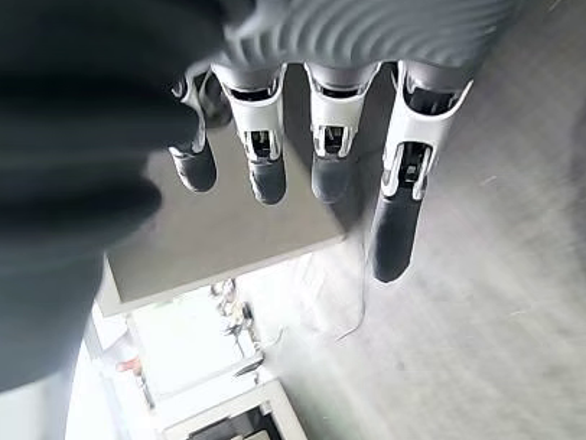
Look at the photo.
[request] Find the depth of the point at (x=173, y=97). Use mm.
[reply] About 67 mm from the camera.
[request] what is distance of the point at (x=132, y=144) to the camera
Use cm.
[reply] Roughly 6.1 cm from the viewpoint.
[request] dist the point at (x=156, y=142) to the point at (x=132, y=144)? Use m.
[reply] Just about 0.005 m.
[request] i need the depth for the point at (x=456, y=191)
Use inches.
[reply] The depth is 34.1 in.
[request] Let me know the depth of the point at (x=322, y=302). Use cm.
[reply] About 153.9 cm.
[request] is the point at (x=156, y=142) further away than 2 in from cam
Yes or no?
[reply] Yes
